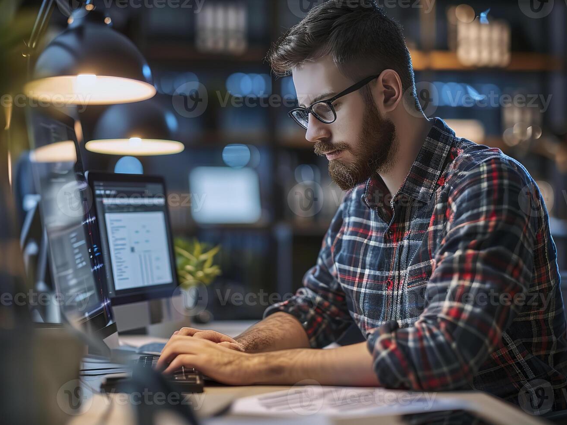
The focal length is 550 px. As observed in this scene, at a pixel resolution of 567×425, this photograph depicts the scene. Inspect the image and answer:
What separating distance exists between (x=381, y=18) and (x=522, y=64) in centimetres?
240

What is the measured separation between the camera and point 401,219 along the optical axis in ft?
3.97

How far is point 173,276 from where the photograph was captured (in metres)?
1.47

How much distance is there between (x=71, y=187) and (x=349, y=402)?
2.34ft

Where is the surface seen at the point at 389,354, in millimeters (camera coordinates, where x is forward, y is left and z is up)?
(837, -161, -215)

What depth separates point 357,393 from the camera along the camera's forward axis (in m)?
0.82

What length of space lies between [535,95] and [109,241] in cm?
299

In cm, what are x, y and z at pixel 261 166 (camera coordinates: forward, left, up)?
(334, 13, 28)

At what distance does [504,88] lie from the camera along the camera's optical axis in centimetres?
338

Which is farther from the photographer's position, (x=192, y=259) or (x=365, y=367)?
(x=192, y=259)

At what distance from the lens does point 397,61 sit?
1.24 meters

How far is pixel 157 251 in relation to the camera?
1.41m

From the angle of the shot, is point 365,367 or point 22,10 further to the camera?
point 22,10

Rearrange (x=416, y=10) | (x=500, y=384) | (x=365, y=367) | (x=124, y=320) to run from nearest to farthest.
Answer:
1. (x=365, y=367)
2. (x=500, y=384)
3. (x=124, y=320)
4. (x=416, y=10)

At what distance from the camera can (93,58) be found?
1293 mm

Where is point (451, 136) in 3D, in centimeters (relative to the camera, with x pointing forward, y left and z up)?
(120, -37, 16)

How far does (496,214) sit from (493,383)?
34 centimetres

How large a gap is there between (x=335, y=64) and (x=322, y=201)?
2095 mm

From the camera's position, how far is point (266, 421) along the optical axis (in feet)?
2.21

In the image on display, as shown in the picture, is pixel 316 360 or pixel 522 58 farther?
pixel 522 58

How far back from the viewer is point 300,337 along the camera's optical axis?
1262 millimetres

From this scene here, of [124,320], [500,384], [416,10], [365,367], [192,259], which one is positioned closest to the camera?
[365,367]

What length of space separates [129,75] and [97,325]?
0.60 meters
